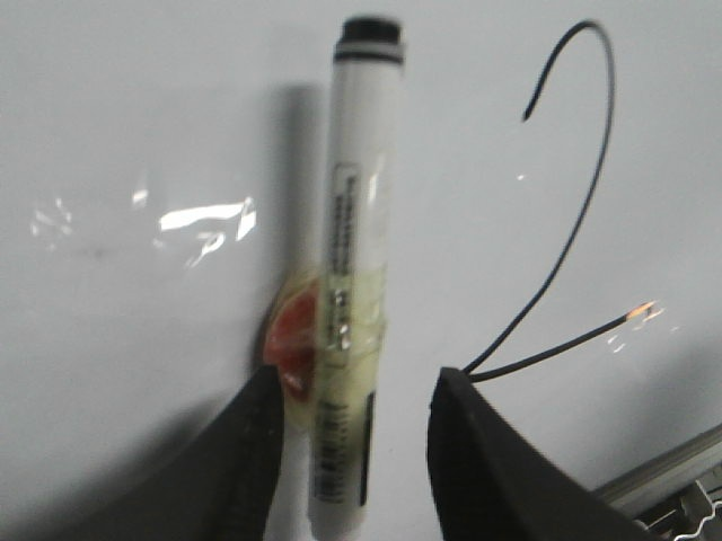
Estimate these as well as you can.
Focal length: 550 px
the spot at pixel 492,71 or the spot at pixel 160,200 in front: spot at pixel 160,200
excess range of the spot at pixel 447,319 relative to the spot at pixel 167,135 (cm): 5.1
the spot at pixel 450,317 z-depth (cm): 16.8
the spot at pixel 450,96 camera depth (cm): 15.4
